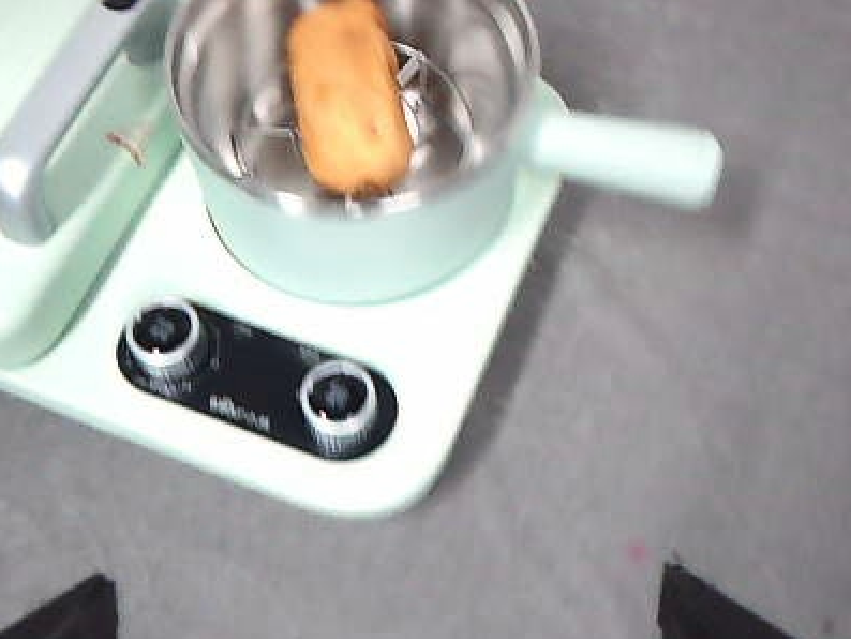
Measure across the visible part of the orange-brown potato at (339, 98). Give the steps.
True size ~ 4.4 cm
Edges: (296, 107), (397, 87)
Size in pixels = sqrt((397 - 296)**2 + (107 - 87)**2) = 103 px
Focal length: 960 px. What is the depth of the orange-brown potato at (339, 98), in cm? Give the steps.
Distance from the camera = focal length * true size / size in pixels = 960 * 4.4 / 103 = 41.0 cm
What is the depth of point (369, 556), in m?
0.465
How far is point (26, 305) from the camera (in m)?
0.428
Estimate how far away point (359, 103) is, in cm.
40.4
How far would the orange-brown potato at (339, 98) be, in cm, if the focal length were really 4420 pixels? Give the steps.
Distance from the camera = focal length * true size / size in pixels = 4420 * 4.4 / 103 = 188.8 cm
